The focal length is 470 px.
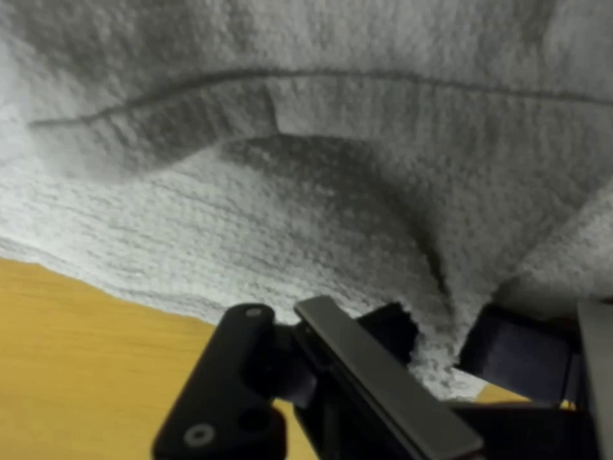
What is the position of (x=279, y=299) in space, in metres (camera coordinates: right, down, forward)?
(-0.009, 0.023, 0.156)

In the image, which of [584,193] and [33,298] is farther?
[33,298]

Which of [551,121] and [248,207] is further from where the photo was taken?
[248,207]

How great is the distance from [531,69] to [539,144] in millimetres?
18

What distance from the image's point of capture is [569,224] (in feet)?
0.381

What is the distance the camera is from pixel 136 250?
0.529 ft

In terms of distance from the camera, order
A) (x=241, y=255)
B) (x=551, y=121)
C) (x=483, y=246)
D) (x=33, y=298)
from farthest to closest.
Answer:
(x=33, y=298) → (x=241, y=255) → (x=483, y=246) → (x=551, y=121)

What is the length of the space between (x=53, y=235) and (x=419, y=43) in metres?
0.135

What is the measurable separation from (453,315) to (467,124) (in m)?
0.058

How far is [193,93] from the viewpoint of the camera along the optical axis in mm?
124

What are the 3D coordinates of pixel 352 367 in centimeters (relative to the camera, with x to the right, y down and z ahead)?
(1.0, 2.9, 9.9)

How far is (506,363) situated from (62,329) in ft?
0.635

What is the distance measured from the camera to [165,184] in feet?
0.477

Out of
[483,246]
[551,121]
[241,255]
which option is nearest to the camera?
[551,121]

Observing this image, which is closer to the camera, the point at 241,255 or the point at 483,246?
the point at 483,246

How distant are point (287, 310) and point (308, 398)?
45mm

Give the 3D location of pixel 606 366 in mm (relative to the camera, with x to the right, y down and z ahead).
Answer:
(66, 30, 99)

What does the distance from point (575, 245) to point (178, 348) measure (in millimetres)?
164

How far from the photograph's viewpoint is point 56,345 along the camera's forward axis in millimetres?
236

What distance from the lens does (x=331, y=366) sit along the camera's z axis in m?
0.110

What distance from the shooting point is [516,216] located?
119 millimetres

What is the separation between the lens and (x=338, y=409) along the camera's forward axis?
0.099 metres

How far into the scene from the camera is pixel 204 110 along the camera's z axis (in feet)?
0.411
